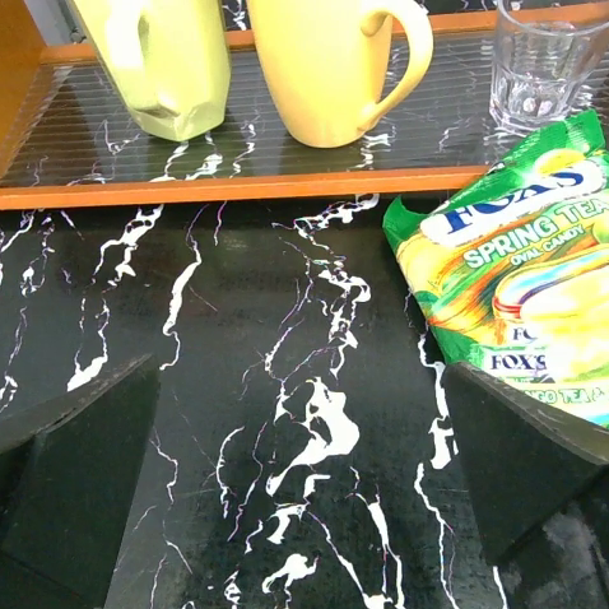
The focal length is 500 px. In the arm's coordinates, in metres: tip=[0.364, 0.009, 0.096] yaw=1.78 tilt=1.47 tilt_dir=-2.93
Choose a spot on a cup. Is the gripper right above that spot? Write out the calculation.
Cup: pixel (324, 50)
Going straight down, the gripper lands at: (312, 464)
Offset right in the image ≈ 0.010 m
Offset up in the image ≈ 0.184 m
Image right, in the arm's axes = (cos(yaw), sin(yaw)) = (cos(1.78), sin(1.78)) = (-0.208, 0.978)
Image up, in the arm's axes = (-sin(yaw), cos(yaw)) = (-0.978, -0.208)
Move = offset right × image right + offset up × image up = 0.010 × (-0.208, 0.978) + 0.184 × (-0.978, -0.208) = (-0.182, -0.028) m
New position = tip + move = (0.364, 0.009) + (-0.182, -0.028) = (0.182, -0.019) m
Distance to move = √((-0.182)² + (-0.028)²) = 0.184 m
Lined up (within 0.02 m)? 0.184 ≥ 0.02, so no
